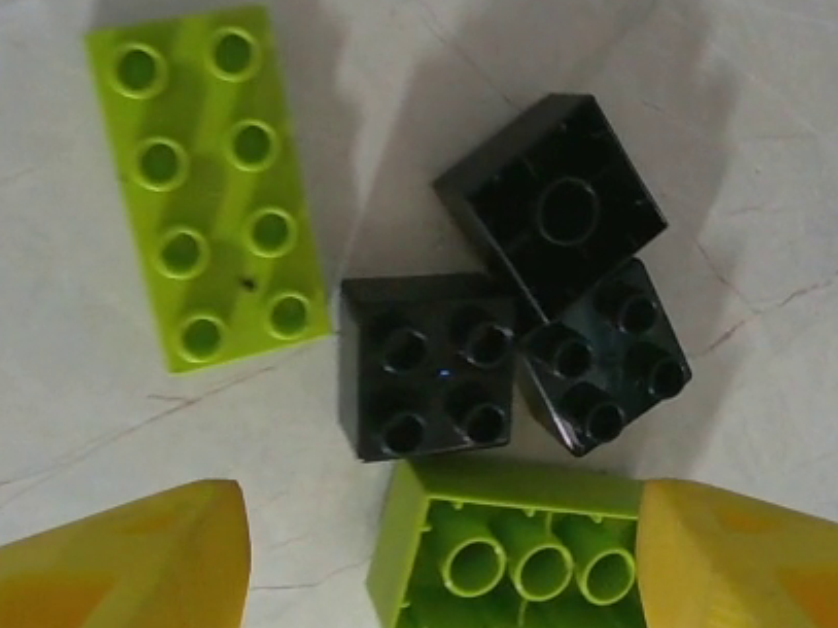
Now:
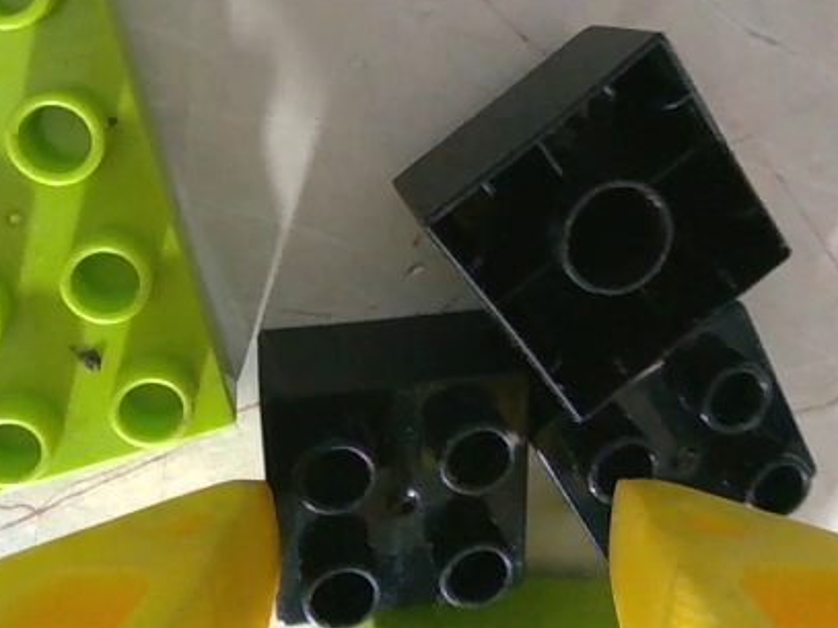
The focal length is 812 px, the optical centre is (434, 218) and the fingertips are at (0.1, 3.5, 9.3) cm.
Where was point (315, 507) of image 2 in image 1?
[392, 369]
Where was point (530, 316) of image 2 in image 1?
[518, 258]
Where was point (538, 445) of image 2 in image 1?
[519, 347]
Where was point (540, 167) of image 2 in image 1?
[523, 170]
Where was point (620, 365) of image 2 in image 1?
[570, 291]
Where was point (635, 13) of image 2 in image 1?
[573, 88]
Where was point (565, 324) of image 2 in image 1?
[538, 265]
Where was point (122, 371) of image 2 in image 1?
[270, 292]
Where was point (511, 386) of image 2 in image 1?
[504, 306]
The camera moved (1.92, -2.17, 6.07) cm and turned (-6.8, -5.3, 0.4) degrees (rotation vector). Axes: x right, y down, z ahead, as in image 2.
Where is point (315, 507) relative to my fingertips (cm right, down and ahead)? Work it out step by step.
Same point in image 1: (392, 369)
Lens distortion: small
With the camera's turn undone = (392, 369) rotated by (6.8, 5.3, -0.4) degrees = (468, 271)
Disparity in y = 271 - 507 = -236 px
Pixels from centre = 271 - 218 = 53 px
Depth = (focal length * move down - pixels from centre * move ahead) / disparity = (812 * (-2.17) - 53 * 6.07) / (-236) = (-1762.04 - 321.71) / (-236) = -2083.75 / (-236) = 8.8 cm
Right of the camera = (x - centre x) * depth / focal length = (315 - 434) * 8.8 / 812 = -1.3 cm
Down from the camera = (y - centre y) * depth / focal length = (507 - 218) * 8.8 / 812 = 3.1 cm
Offset = (right, down, depth) - fingertips = (-1.3, 3.1, 8.8) - (0.1, 3.5, 9.3) = (-1.4, -0.4, -0.5) cm
Is that point where the fingertips would close? yes
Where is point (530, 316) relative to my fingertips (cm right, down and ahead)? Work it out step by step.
Same point in image 1: (518, 258)
Lens distortion: small
With the camera's turn undone = (518, 258) rotated by (6.8, 5.3, -0.4) degrees = (595, 160)
Disparity in y = 160 - 316 = -156 px
Pixels from centre = 160 - 218 = -58 px
Depth = (focal length * move down - pixels from centre * move ahead) / disparity = (812 * (-2.17) - (-58) * 6.07) / (-156) = (-1762.04 - (-352.06)) / (-156) = -1409.98 / (-156) = 9.0 cm
Right of the camera = (x - centre x) * depth / focal length = (530 - 434) * 9.0 / 812 = 1.1 cm
Down from the camera = (y - centre y) * depth / focal length = (316 - 218) * 9.0 / 812 = 1.1 cm
Offset = (right, down, depth) - fingertips = (1.1, 1.1, 9.0) - (0.1, 3.5, 9.3) = (1.0, -2.4, -0.3) cm
Is that point where the fingertips would close? no
